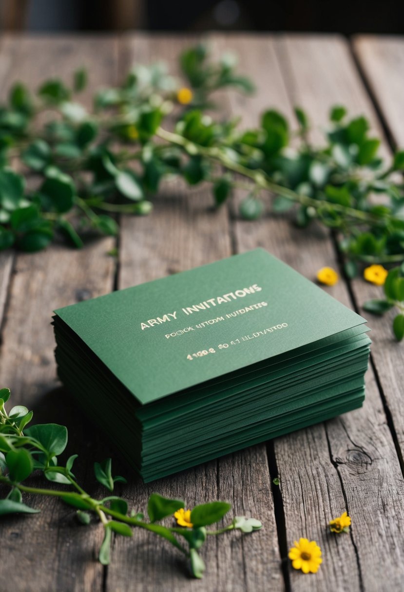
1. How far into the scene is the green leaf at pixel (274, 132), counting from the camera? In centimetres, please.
45.9 centimetres.
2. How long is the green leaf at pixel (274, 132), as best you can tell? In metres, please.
0.019 metres.
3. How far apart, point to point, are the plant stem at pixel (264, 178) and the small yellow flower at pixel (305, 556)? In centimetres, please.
21.5 centimetres.
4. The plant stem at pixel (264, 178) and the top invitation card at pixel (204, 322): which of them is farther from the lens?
The plant stem.
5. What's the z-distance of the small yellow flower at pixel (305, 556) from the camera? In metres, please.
0.298 metres.
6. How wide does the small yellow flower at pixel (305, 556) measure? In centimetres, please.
1.0 centimetres.
